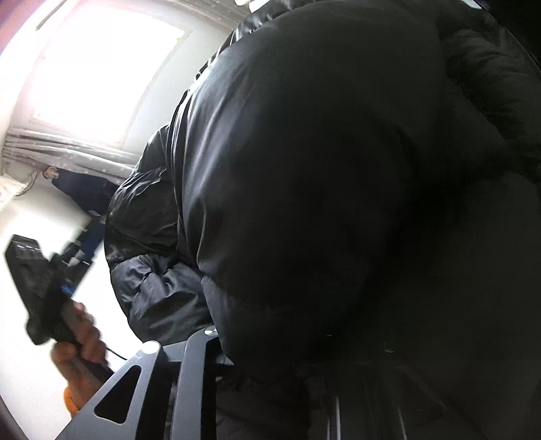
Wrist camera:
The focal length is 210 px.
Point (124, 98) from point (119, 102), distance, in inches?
2.6
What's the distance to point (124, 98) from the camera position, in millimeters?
1351
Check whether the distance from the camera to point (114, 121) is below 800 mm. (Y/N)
N
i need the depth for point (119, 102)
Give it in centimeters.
134.5
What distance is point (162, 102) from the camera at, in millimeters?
1546
